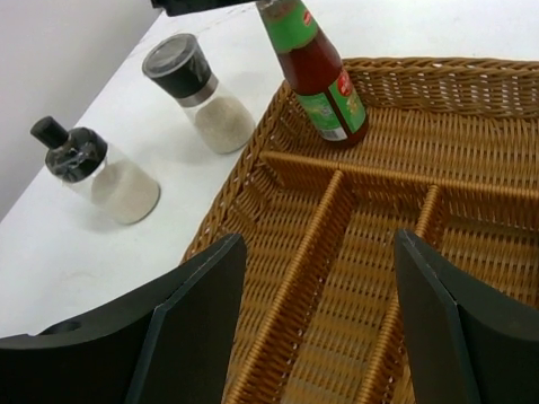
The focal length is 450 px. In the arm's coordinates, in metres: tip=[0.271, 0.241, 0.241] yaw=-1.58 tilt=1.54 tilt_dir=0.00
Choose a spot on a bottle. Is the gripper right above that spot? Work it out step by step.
Bottle: at (326, 89)
Spot straight below the gripper: (432, 388)
Error right in the image ≈ -0.042 m
Error up in the image ≈ 0.224 m
Image right, in the arm's axes = (cos(yaw), sin(yaw)) = (cos(-1.58), sin(-1.58)) = (-0.009, -1.000)
Image up, in the arm's axes = (-sin(yaw), cos(yaw)) = (1.000, -0.009)
Move = error right · image right + error up · image up = -0.042 · (-0.009, -1.000) + 0.224 · (1.000, -0.009) = (0.224, 0.040) m
Target = tip + move = (0.271, 0.241) + (0.224, 0.040) = (0.495, 0.281) m
Length of the move = √(0.224² + 0.040²) = 0.228 m
Lined up (within 0.02 m)? 0.228 ≥ 0.02, so no
